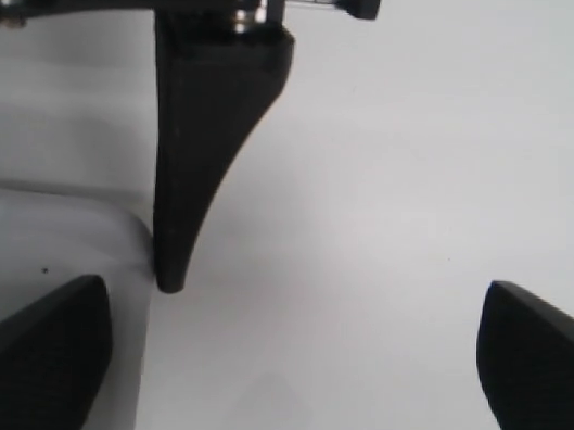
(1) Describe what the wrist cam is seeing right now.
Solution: A dark, tapered object hangs down from the top of the frame against a plain pale background. A light grey shape with a rounded corner sits at the left, and dark gripper fingertips poke in at the lower left and lower right.
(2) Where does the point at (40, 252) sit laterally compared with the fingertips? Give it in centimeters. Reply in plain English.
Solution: The left/right gap between the gripper fingers and the point at (40, 252) measures 6.2 centimeters left.
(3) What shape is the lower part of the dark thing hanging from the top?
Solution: Tapered, narrowing to a blunt rounded tip
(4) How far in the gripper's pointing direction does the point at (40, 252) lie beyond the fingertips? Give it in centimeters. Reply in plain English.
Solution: Measured along the approach axis, the fingertips are short of the point at (40, 252) by 1.9 centimeters.
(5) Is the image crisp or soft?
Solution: It's soft and a bit blurry, with little fine detail.
